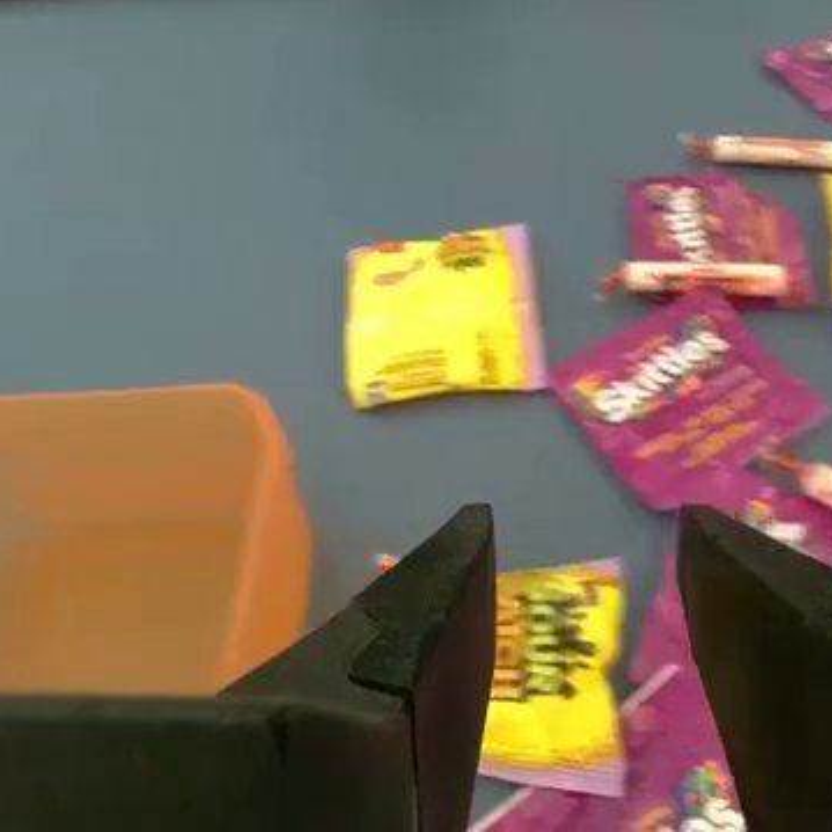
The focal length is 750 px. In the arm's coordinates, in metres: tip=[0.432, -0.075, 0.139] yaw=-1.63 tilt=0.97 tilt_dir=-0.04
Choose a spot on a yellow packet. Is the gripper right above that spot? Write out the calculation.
Yellow packet: pixel (443, 300)
Going straight down, the gripper lands at: (568, 752)
Offset right in the image ≈ -0.044 m
Offset up in the image ≈ 0.169 m
Image right, in the arm's axes = (cos(yaw), sin(yaw)) = (cos(-1.63), sin(-1.63)) = (-0.059, -0.998)
Image up, in the arm's axes = (-sin(yaw), cos(yaw)) = (0.998, -0.059)
Move = offset right * image right + offset up * image up = -0.044 * (-0.059, -0.998) + 0.169 * (0.998, -0.059) = (0.171, 0.034) m
Target = tip + move = (0.432, -0.075) + (0.171, 0.034) = (0.603, -0.041) m
Distance to move = sqrt(0.171^2 + 0.034^2) = 0.174 m
Lined up (within 0.02 m)? 0.174 >= 0.02, so no
